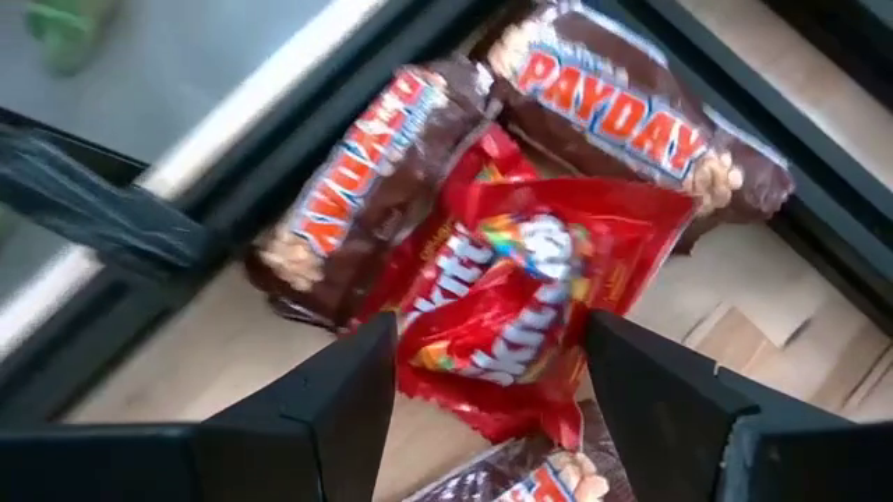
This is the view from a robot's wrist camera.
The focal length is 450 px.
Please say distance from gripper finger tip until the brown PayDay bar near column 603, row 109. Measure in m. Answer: 0.07 m from the fingertips.
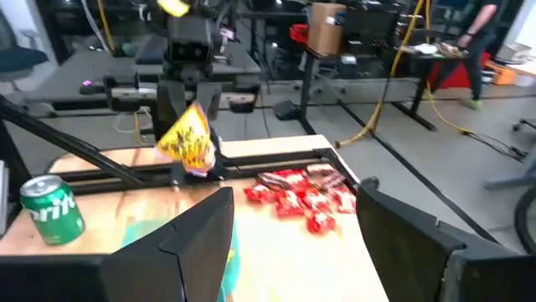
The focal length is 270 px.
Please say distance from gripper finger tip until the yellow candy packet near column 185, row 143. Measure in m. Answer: 0.19 m from the fingertips.
